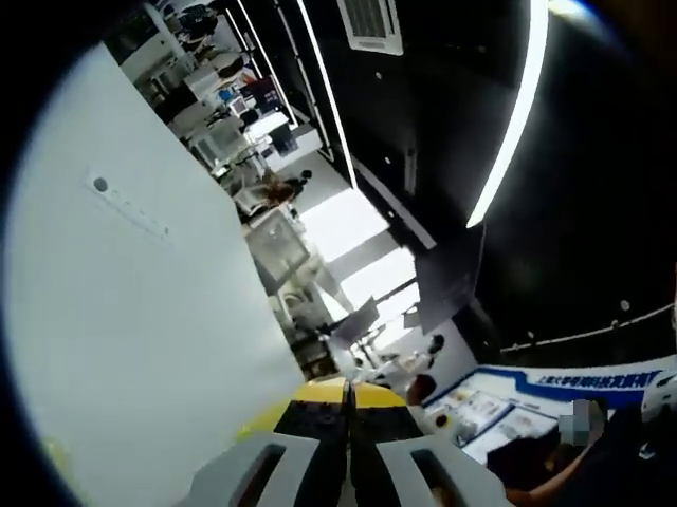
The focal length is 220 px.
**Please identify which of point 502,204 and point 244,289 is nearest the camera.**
Point 244,289

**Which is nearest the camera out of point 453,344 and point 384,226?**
Point 453,344

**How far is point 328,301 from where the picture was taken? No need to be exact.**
About 2.4 m

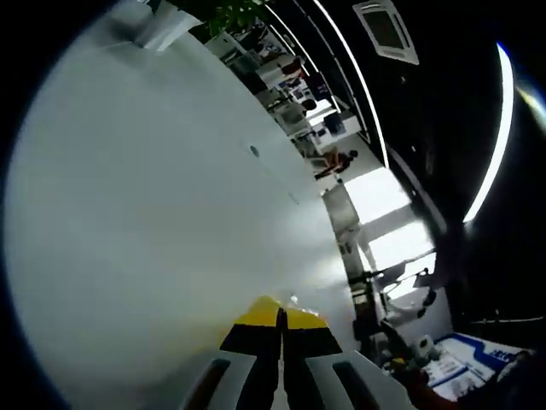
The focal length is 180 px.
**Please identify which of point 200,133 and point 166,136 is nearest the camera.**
Point 166,136

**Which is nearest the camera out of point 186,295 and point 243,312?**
Point 186,295

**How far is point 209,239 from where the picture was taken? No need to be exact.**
About 0.2 m

